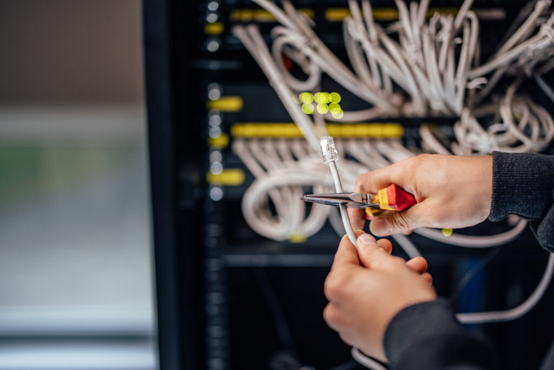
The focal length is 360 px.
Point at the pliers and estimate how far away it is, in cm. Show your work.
Position in the image: (368, 200)
Endpoints: (300, 199), (416, 201)
Size in pixels = sqrt((416 - 300)**2 + (201 - 199)**2) = 116 px
Physical size ~ 9.2 cm
Distance from the camera = focal length * physical size / size in pixels = 360 * 9.2 / 116 = 28.6 cm
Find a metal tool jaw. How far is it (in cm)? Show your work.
Position in the image: (343, 200)
Endpoints: (300, 198), (378, 204)
Size in pixels = sqrt((378 - 300)**2 + (204 - 198)**2) = 78 px
Physical size ~ 6.1 cm
Distance from the camera = focal length * physical size / size in pixels = 360 * 6.1 / 78 = 28.2 cm
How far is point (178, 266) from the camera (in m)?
0.41
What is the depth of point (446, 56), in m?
0.36
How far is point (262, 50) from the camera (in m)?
0.41
